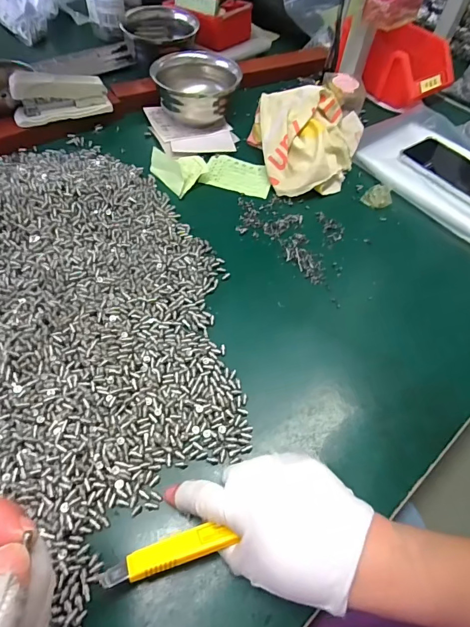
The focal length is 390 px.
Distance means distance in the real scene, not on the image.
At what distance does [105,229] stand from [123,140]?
7.30 inches

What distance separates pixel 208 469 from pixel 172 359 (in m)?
0.103

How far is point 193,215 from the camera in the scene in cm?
47.4

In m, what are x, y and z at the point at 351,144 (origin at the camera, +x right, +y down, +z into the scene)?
(0.162, -0.236, 0.538)

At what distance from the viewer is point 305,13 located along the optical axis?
0.641m

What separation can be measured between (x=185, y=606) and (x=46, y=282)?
305mm

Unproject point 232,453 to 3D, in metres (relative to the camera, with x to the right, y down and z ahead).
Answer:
(-0.002, 0.114, 0.315)

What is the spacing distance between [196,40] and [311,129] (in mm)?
302

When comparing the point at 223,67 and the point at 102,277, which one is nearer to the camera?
the point at 102,277

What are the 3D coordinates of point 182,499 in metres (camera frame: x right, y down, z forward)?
(-0.037, 0.132, 0.273)

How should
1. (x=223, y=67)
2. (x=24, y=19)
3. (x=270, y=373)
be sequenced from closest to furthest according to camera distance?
1. (x=270, y=373)
2. (x=223, y=67)
3. (x=24, y=19)

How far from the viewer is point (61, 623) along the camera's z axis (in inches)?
9.71

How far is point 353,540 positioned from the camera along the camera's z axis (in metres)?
0.235

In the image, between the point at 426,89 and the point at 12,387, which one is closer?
the point at 12,387

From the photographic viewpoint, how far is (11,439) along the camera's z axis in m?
0.302

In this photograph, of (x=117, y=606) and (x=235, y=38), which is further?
(x=235, y=38)

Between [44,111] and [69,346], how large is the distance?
0.359 meters

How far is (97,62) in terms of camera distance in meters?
0.663

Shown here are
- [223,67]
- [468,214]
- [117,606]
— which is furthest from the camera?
[223,67]

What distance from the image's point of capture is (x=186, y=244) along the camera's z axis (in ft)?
1.443

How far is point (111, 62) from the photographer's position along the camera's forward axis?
0.669 meters

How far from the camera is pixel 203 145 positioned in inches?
21.29

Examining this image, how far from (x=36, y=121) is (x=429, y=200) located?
0.529 m
